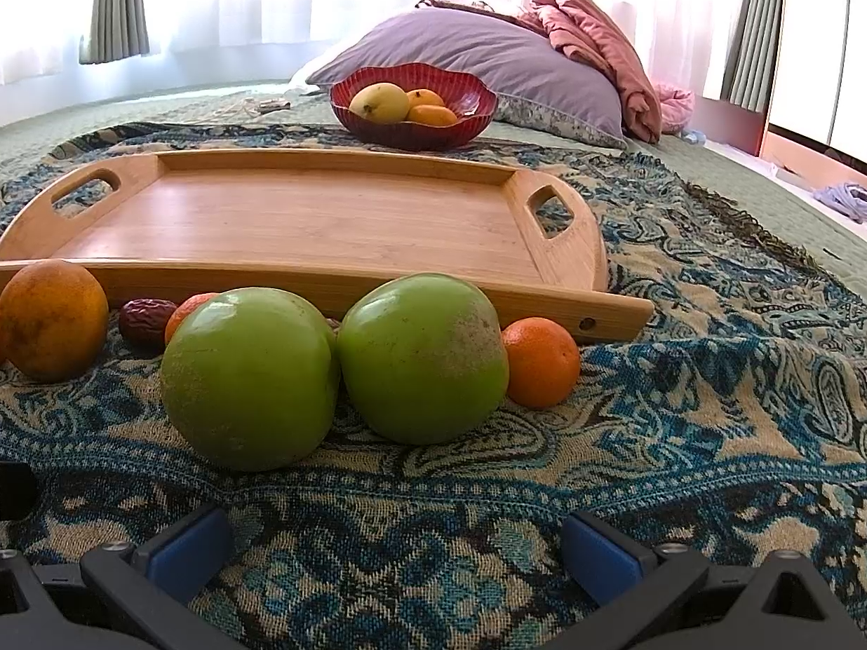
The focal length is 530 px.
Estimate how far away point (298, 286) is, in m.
0.225
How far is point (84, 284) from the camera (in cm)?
18.3
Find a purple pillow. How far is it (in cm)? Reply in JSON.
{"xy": [546, 91], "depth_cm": 84.2}
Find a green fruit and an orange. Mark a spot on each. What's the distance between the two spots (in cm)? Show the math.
Green fruit: at (421, 351), depth ~ 15.2 cm
Orange: at (541, 351), depth ~ 18.3 cm
Difference across the image ~ 4.5 cm
Depth difference = 18.3 - 15.2 = 3.1 cm
Total distance = sqrt(difference across the image**2 + depth difference**2) = sqrt(4.5**2 + 3.1**2) = 5.5 cm
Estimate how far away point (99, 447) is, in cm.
15.9
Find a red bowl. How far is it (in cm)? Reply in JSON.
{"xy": [468, 97], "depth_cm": 63.1}
